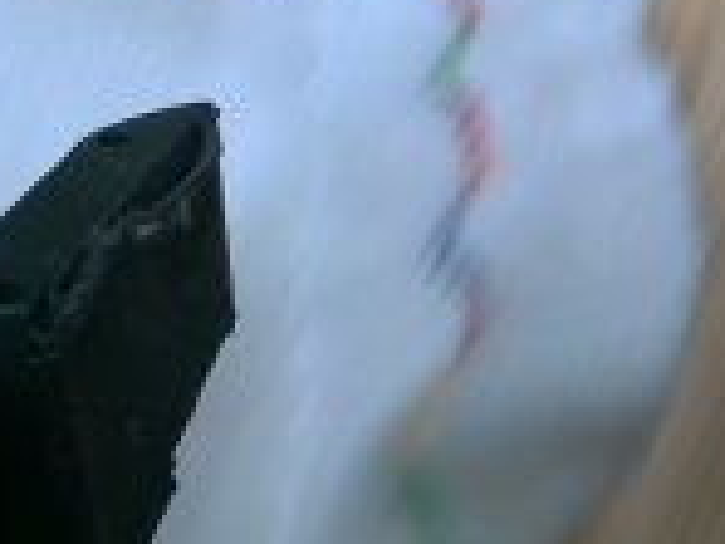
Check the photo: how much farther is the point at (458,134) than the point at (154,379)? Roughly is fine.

roughly 2 inches

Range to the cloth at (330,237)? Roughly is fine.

roughly 5 inches

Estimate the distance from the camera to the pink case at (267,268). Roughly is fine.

not in this picture

